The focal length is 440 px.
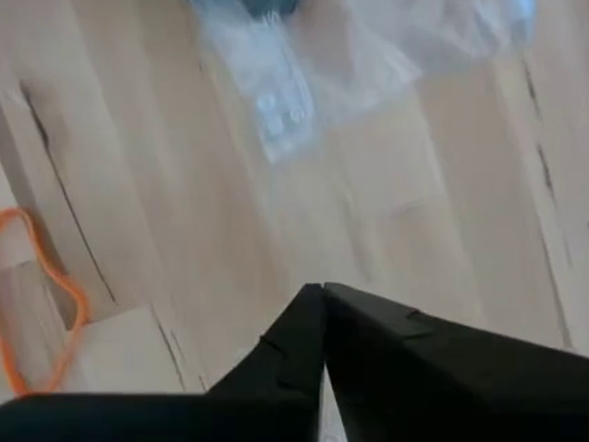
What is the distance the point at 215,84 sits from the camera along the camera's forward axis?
0.600 ft

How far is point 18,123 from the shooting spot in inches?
6.50

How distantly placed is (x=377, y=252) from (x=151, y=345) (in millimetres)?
106

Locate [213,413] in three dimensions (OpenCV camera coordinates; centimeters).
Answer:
(-0.6, 1.5, 3.4)

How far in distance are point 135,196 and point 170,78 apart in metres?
0.050

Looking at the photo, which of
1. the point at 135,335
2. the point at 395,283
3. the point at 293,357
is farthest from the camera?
the point at 395,283

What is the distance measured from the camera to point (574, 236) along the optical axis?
229 millimetres

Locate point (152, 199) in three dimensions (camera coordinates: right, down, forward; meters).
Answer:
(-0.058, -0.009, 0.178)

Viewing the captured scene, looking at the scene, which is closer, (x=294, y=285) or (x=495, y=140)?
(x=294, y=285)

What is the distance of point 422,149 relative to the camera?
0.207 meters

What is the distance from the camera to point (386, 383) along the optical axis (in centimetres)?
6.6

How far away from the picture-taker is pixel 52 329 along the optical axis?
169 mm

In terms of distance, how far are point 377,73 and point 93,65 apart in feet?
0.394

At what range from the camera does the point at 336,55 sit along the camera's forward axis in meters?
0.196

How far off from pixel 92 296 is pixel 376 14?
0.172 metres

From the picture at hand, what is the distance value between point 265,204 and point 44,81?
9.9cm

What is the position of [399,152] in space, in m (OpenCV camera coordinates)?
(0.048, -0.031, 0.204)

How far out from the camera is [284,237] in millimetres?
191

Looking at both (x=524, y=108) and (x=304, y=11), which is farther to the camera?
(x=524, y=108)

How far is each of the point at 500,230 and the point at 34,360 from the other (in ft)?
0.701

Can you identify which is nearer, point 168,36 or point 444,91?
point 168,36

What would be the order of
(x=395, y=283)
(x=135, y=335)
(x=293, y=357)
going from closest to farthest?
(x=293, y=357), (x=135, y=335), (x=395, y=283)

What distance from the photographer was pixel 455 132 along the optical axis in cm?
21.1
